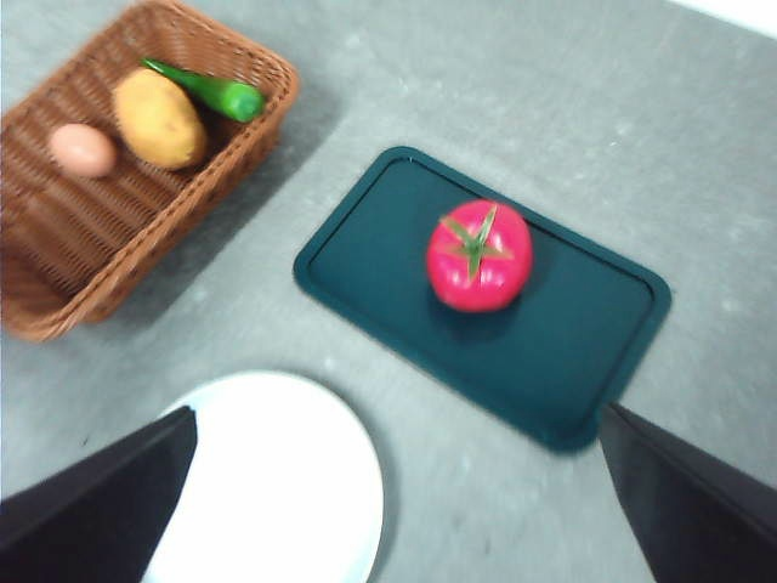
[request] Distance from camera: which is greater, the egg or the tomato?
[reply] egg
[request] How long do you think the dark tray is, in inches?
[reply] 10.4
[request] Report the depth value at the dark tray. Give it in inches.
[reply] 16.0
